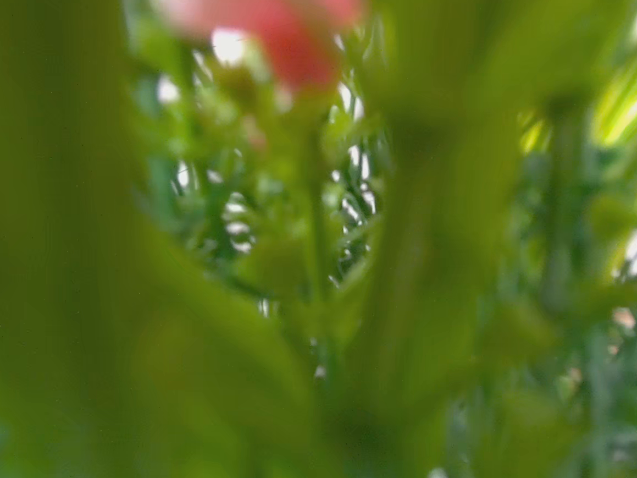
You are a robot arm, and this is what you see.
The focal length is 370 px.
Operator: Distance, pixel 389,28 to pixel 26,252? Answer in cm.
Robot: 4.2 cm
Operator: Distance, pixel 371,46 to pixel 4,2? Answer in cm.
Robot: 3.6 cm
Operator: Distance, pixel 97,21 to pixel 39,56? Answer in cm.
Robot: 0.6 cm
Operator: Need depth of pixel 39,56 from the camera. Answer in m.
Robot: 0.040 m
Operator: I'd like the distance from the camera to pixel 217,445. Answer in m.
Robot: 0.057 m
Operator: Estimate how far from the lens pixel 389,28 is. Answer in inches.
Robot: 1.6 in
